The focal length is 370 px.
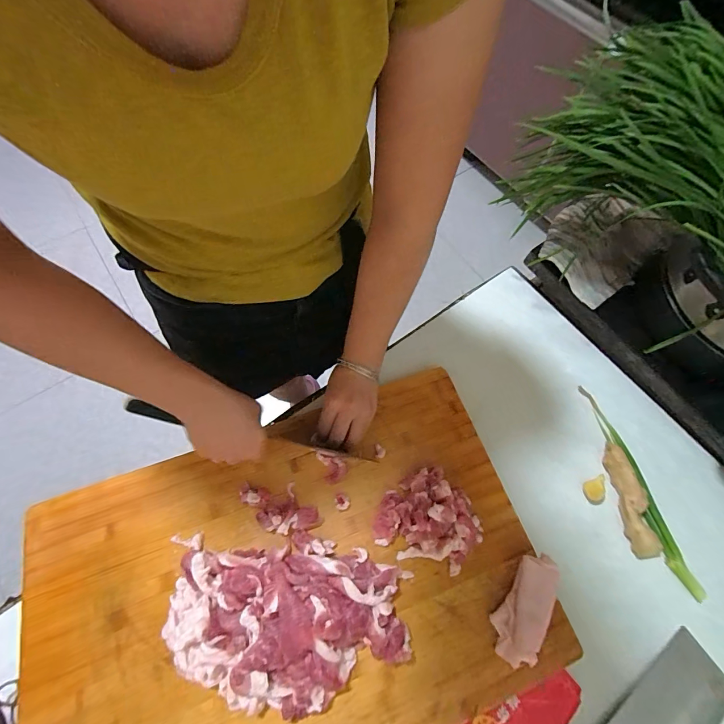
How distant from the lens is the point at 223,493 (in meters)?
0.484

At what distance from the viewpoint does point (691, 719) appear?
0.419m

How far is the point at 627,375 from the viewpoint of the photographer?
58.4cm

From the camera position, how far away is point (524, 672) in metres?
0.416

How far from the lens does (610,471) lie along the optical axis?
519 mm

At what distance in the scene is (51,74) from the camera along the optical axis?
0.170 metres

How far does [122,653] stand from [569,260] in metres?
0.745

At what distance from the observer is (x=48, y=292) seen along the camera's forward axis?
31.1 centimetres

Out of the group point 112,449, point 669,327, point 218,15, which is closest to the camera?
point 218,15

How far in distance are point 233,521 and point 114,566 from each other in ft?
0.456

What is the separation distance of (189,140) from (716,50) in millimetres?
575

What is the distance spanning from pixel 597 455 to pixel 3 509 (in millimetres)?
1529

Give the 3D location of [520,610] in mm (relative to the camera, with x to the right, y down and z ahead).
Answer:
(180, 278, 429)

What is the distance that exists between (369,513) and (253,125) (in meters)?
0.431

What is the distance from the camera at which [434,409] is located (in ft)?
1.766

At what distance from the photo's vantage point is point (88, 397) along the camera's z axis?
1.214 m

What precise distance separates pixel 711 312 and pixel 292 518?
1.885 ft

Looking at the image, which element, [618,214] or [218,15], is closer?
[218,15]

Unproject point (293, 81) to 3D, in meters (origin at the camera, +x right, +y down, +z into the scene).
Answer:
(-0.037, -0.156, 0.197)

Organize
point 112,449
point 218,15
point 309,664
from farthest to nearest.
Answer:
point 112,449
point 309,664
point 218,15

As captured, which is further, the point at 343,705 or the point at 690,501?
the point at 690,501

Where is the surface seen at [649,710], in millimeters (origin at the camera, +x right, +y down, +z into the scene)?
(319, 383, 422)
